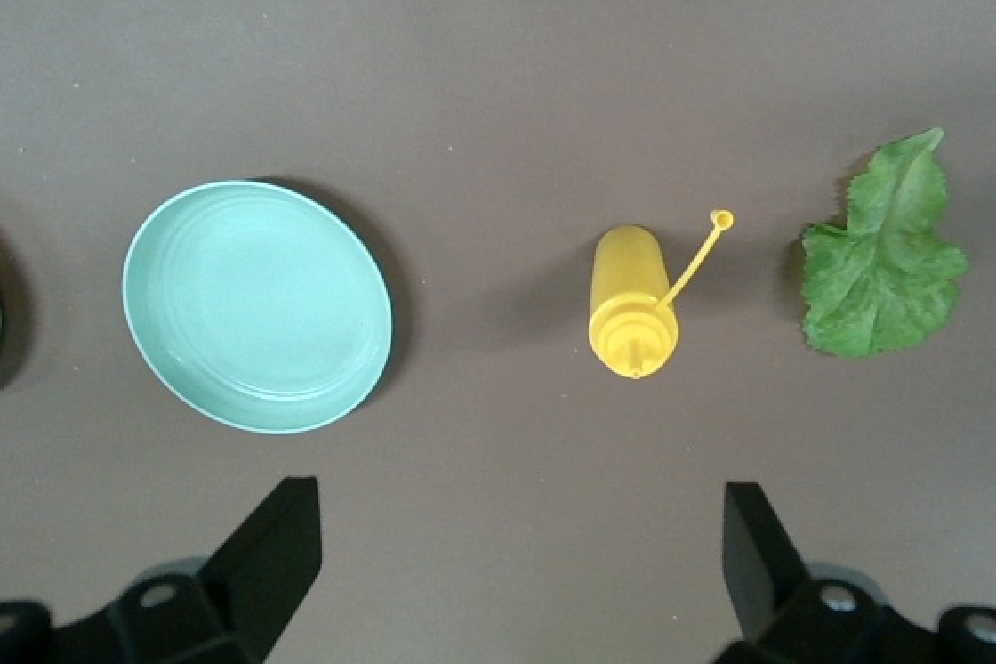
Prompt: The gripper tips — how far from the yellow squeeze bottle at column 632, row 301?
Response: 206 mm.

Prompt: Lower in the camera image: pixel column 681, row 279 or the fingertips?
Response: The fingertips.

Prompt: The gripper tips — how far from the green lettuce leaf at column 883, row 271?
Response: 395 mm.

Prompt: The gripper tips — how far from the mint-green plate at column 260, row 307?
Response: 421 mm.

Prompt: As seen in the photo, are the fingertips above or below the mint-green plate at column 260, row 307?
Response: Below.

